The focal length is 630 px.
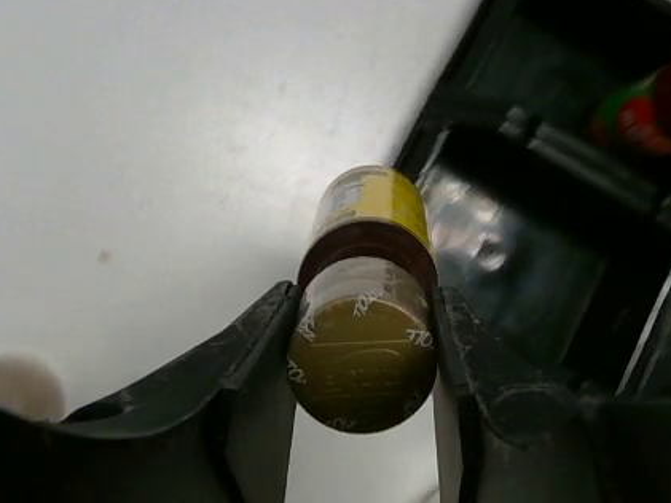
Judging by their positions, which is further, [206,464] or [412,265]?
[412,265]

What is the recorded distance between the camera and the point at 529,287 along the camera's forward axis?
1.376ft

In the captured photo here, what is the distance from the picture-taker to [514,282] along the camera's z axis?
0.418m

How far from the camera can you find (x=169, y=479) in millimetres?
66

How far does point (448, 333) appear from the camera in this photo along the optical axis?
0.360 ft

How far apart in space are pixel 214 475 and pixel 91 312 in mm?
338

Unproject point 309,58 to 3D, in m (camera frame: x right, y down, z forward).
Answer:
(-0.016, -0.128, 0.413)

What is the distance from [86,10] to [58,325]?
19.7 cm

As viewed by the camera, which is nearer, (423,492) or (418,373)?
(418,373)

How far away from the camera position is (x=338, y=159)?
41.2cm

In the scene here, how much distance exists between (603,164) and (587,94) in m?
0.106

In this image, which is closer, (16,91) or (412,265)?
(412,265)

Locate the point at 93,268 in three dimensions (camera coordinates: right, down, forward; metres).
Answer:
(-0.146, 0.010, 0.394)

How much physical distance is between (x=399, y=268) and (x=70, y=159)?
317 mm

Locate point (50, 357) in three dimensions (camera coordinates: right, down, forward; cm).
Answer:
(-16.9, 6.3, 38.9)

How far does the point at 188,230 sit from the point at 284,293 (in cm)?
27.5

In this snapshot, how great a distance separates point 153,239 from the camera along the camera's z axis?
1.307 feet

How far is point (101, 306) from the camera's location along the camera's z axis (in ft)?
1.291

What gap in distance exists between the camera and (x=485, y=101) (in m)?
0.355

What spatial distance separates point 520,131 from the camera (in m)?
0.343

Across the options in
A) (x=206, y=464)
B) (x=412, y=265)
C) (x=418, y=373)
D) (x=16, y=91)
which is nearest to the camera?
(x=206, y=464)

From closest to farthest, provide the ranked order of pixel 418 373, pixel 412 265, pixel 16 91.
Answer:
pixel 418 373 < pixel 412 265 < pixel 16 91

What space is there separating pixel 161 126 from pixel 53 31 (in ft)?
0.289
